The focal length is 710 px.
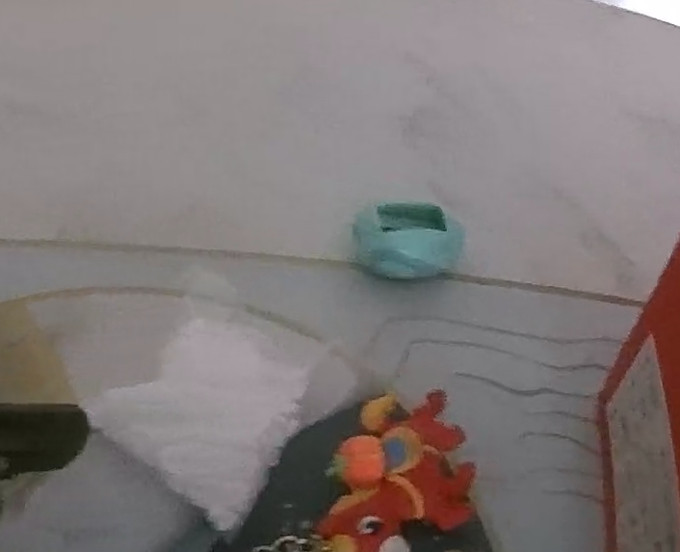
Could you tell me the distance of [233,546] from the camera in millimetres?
183

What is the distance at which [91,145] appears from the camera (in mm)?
303

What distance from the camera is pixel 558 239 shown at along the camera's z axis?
0.281 m

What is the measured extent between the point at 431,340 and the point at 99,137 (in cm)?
17.5

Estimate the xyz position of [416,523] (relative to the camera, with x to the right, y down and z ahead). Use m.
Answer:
(0.022, 0.068, 0.192)

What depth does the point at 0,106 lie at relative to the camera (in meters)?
0.325

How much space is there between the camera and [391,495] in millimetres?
186

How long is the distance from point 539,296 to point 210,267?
12.0 centimetres

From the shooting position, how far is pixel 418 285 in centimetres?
25.6

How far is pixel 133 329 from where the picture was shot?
232mm

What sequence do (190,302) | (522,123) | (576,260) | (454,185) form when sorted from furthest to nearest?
(522,123)
(454,185)
(576,260)
(190,302)

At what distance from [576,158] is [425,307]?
5.04 inches

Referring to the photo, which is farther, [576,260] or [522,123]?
[522,123]

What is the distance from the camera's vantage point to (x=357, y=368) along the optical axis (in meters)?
0.228

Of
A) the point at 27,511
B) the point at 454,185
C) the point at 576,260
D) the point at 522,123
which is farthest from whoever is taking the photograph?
the point at 522,123

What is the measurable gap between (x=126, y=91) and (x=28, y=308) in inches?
5.57

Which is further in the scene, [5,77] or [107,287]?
[5,77]

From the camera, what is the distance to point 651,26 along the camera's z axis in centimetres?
44.5

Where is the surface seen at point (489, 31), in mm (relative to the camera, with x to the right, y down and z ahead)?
(89, -146, 401)

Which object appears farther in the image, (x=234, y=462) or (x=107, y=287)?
(x=107, y=287)

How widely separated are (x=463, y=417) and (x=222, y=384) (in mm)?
75

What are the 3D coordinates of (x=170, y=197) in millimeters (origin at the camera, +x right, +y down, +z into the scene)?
(-66, -32, 280)

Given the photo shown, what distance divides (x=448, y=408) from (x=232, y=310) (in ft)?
0.255
